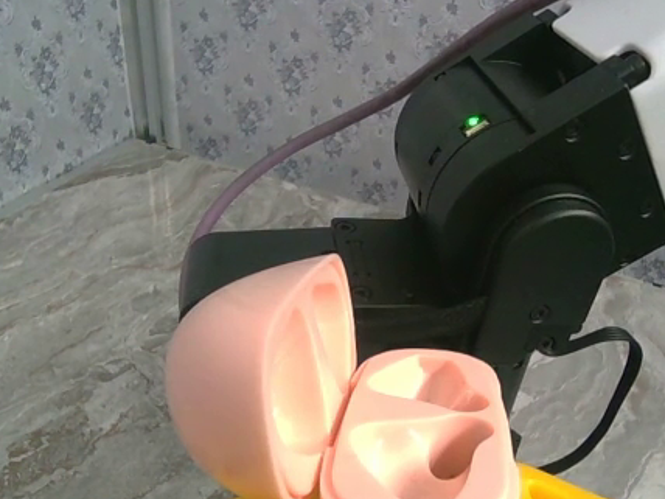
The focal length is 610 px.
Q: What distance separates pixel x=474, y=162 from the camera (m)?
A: 0.149 m
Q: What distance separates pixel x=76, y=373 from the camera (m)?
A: 0.452 m
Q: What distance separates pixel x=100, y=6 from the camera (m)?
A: 0.718 m
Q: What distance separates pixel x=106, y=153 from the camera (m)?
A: 0.749 m
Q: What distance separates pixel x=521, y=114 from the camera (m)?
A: 0.150 m
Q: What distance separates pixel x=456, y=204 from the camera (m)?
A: 0.151 m
